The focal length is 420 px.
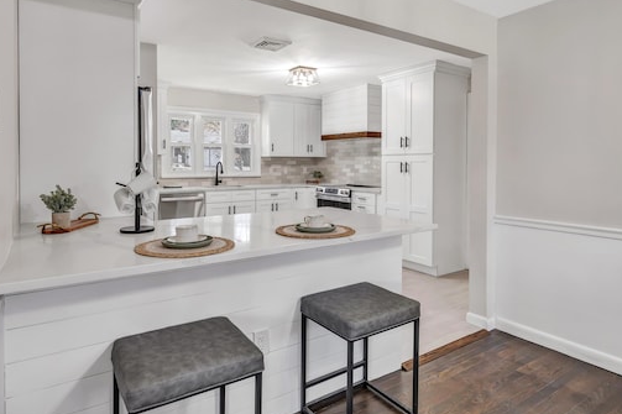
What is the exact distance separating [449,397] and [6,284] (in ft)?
6.73

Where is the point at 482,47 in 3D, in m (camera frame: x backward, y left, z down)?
(-2.92, -1.24, -1.15)

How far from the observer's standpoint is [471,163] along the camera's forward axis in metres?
3.13

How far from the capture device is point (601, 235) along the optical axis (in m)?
2.48

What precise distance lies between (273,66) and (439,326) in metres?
3.00

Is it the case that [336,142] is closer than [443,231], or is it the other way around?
[443,231]

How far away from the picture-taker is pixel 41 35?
97.1 inches

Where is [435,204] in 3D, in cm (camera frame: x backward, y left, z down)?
(-447, -136, -3)

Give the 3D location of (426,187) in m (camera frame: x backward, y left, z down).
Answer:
(-4.52, -1.27, -0.22)

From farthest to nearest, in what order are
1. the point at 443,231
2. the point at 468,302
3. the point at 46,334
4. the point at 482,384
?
1. the point at 443,231
2. the point at 468,302
3. the point at 482,384
4. the point at 46,334

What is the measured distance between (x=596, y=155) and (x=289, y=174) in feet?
15.7

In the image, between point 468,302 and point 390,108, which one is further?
point 390,108

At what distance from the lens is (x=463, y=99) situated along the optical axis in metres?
4.66

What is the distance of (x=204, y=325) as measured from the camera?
1.71 meters

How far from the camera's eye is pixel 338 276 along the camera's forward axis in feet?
7.48

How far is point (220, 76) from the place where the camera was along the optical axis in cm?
492

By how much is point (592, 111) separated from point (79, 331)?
2919mm

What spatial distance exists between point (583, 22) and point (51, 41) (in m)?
3.19

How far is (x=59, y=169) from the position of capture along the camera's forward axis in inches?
100

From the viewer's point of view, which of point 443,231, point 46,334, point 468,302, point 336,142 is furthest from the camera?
point 336,142

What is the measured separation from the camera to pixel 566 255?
267 centimetres

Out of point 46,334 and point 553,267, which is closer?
point 46,334

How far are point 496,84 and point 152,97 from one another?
259 centimetres
